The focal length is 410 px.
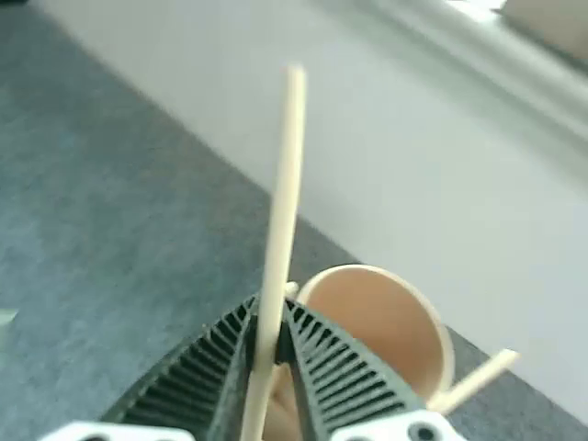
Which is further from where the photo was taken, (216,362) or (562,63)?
(562,63)

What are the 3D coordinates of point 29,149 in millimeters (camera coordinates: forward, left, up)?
(465, 310, 80)

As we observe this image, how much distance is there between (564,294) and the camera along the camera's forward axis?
37.9 centimetres

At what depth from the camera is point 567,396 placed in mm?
418

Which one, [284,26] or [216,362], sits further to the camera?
[284,26]

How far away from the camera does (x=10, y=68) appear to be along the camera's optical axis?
0.557 metres

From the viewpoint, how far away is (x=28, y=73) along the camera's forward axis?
56.3cm

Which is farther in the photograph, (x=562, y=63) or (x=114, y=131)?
(x=114, y=131)

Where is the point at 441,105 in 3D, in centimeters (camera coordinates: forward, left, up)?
(37.0, -12.0, 10.3)

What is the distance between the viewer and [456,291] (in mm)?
434

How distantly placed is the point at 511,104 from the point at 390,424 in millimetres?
331

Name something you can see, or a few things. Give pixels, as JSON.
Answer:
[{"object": "chopstick", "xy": [280, 201]}, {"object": "paper cup", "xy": [385, 322]}]

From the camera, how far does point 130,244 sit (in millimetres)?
420

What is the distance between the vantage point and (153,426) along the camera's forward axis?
76mm

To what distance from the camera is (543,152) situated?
0.341 m

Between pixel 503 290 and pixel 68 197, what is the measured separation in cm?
45.3

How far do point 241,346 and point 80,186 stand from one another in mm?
424

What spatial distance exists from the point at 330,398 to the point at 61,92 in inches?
24.25
